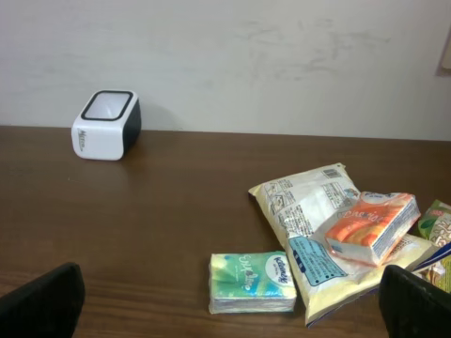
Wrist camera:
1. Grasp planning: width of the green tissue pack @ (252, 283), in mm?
Approximately 49 millimeters.
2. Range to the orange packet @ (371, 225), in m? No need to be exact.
Estimated at 0.26 meters.
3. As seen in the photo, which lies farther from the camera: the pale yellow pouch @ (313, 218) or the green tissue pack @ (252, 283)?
The pale yellow pouch is further away.
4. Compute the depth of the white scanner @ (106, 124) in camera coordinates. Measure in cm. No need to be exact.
Looks like 50 centimeters.
